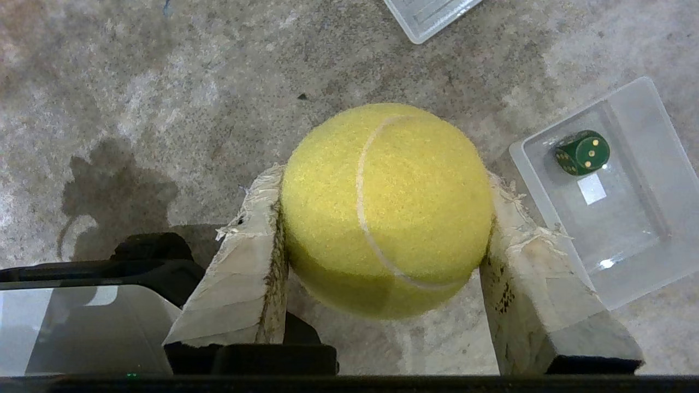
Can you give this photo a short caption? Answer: Robot gripper above a concrete floor
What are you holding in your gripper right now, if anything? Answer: I'm holding a yellow tennis ball between my two fingers.
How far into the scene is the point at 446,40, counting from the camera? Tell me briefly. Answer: Roughly 51.4 cm from the viewpoint.
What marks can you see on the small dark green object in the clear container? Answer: It has light yellowish dots on it.
